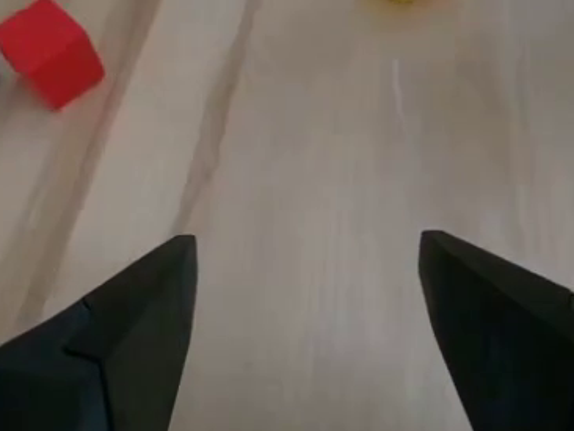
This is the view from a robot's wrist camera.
[request] To centre the red cube at (43, 41) in the shot, which way should the camera pan, right or left?
[reply] left
[request] If the red cube at (43, 41) must end up exactly halfway across the photo, which way does it travel, right or left?
[reply] right
